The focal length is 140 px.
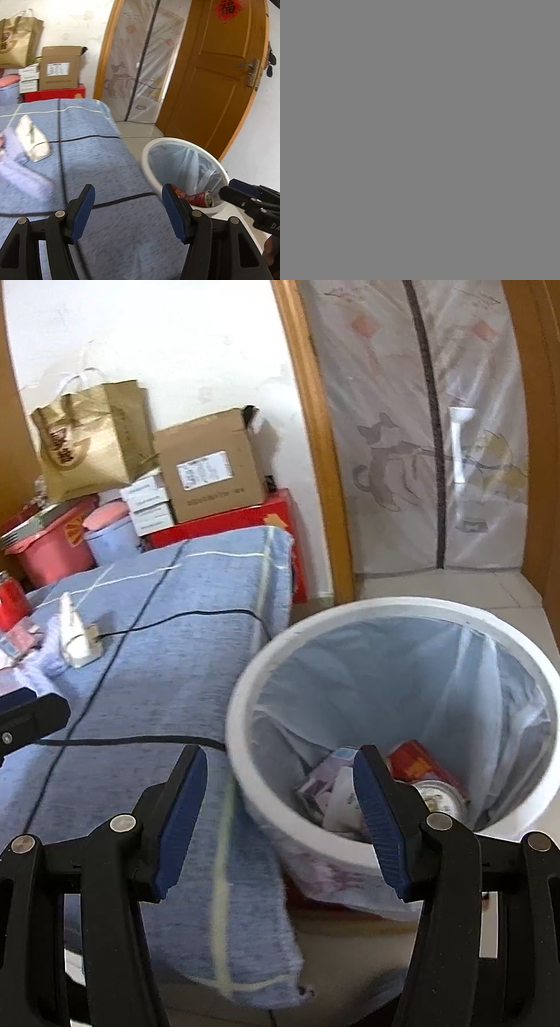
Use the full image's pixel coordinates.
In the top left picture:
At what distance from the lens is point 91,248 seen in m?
0.11

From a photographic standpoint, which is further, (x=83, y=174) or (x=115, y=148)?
(x=115, y=148)

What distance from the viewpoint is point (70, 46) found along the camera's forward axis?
0.56 metres

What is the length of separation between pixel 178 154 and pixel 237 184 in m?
0.24

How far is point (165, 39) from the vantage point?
3.724 feet

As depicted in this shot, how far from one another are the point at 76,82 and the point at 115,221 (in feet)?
2.62

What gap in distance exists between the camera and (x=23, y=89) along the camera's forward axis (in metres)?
0.54

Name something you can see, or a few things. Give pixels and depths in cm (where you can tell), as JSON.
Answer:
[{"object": "blue checked tablecloth", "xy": [91, 155], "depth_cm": 24.6}, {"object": "gold paper bag", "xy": [13, 46]}, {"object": "white tissue pack", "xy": [32, 139], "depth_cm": 19.1}]

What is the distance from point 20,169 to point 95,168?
128 millimetres

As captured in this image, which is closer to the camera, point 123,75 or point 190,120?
point 190,120

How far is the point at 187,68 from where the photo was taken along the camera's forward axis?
3.813 ft

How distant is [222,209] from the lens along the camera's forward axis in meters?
0.21

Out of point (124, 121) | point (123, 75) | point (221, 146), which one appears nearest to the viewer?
point (221, 146)

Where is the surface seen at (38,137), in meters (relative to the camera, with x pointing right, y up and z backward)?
(-0.175, 0.008, -0.192)

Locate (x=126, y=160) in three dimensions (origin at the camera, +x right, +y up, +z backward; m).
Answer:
(-0.025, -0.039, -0.265)

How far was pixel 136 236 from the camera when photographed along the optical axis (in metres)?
0.14

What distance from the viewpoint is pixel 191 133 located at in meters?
1.05

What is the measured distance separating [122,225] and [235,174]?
1.19 m
